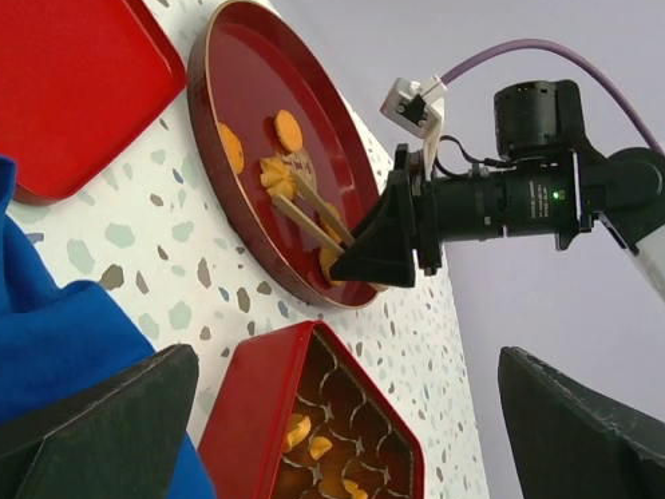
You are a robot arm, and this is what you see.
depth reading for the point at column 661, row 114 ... 83 cm
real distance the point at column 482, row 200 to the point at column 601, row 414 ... 34 cm
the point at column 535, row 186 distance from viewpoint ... 40 cm
